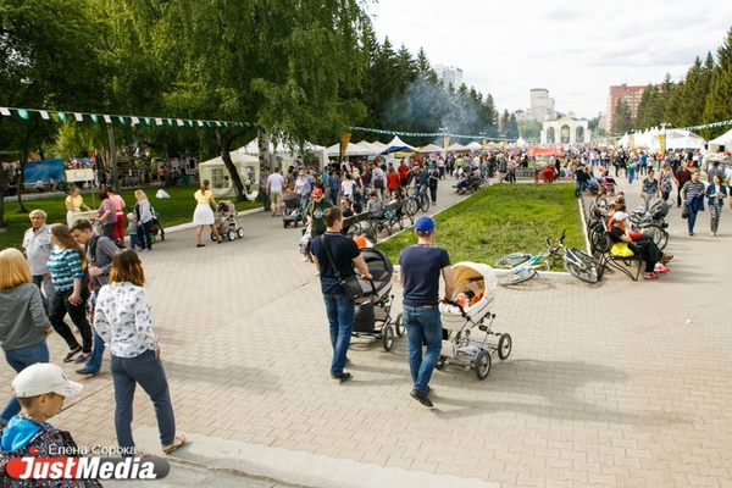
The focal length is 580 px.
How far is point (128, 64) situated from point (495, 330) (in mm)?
21230

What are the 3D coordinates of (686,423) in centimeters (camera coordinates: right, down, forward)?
(293, 165, 529)

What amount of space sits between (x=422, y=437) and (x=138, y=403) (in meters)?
3.03

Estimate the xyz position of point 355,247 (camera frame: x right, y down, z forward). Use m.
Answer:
(-0.11, 0.03, 6.21)

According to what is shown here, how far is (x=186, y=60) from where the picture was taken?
920 inches

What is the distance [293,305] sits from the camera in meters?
9.70

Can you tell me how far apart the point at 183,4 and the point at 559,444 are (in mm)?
21600

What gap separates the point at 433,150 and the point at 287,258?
40.4 meters

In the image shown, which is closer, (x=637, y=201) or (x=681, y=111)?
(x=637, y=201)

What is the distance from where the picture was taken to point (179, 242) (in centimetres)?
1697

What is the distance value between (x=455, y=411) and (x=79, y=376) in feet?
14.5

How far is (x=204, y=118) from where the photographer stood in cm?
2392

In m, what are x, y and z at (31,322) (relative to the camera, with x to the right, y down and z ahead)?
(-3.00, 0.70, 5.18)

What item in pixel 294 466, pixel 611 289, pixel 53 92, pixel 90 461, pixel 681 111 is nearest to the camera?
pixel 90 461

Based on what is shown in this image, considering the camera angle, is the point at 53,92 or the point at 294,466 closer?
the point at 294,466

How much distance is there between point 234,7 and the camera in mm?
21875

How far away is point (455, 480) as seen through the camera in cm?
445

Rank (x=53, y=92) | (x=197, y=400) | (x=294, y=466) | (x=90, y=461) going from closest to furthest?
(x=90, y=461)
(x=294, y=466)
(x=197, y=400)
(x=53, y=92)

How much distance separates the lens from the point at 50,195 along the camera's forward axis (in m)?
40.2

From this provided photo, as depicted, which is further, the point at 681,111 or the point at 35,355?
the point at 681,111

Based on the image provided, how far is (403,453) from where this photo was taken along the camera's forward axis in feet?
16.1

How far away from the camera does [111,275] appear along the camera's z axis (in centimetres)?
457

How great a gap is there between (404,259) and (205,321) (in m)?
4.61
